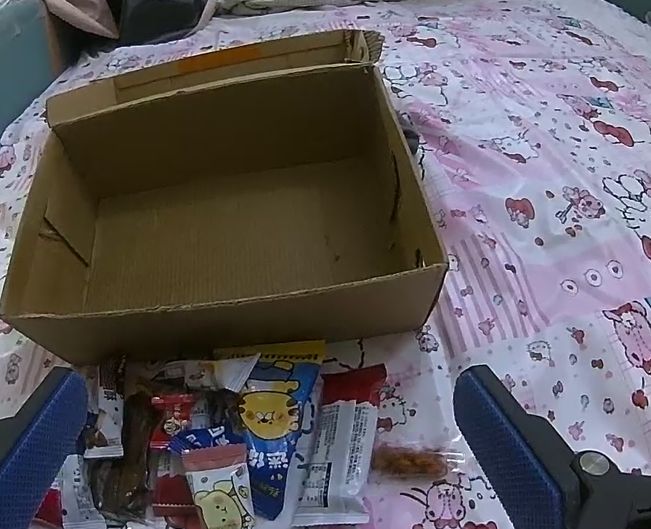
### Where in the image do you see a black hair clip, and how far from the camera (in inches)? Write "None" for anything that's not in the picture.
None

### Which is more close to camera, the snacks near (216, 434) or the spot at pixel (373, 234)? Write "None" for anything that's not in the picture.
snacks near (216, 434)

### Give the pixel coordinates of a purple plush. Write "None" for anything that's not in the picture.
None

